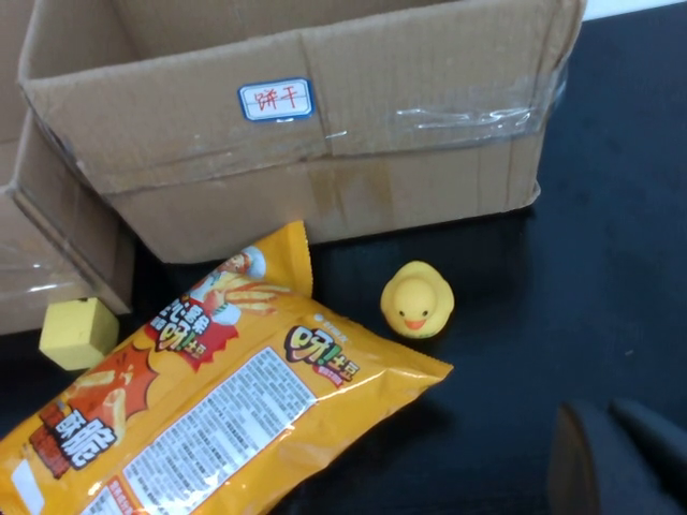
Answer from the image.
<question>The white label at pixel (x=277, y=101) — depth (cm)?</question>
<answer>Depth: 34.9 cm.</answer>
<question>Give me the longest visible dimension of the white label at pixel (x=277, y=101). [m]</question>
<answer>Estimated 0.037 m.</answer>
